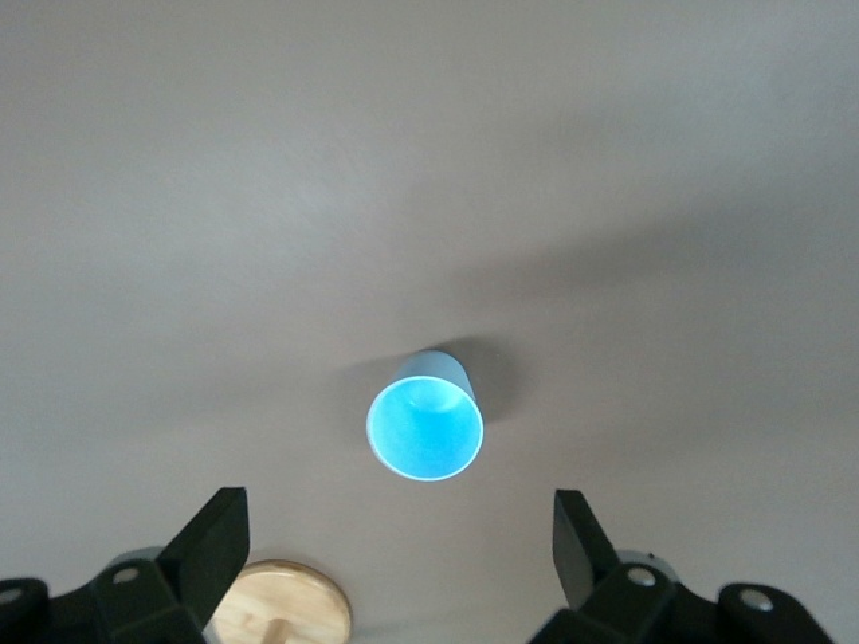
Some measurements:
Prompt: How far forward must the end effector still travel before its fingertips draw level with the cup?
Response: 25.6 cm

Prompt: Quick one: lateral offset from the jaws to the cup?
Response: right 0.3 cm

